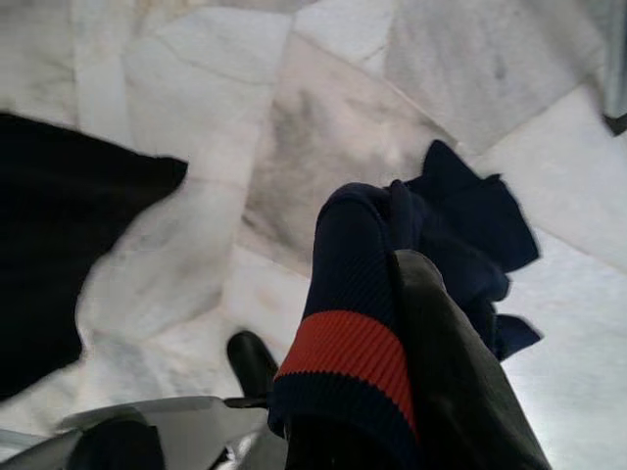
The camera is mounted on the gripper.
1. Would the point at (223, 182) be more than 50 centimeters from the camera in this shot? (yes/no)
Yes.
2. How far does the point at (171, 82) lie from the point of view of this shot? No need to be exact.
Around 72 centimeters.
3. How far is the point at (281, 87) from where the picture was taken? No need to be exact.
67 centimeters from the camera.
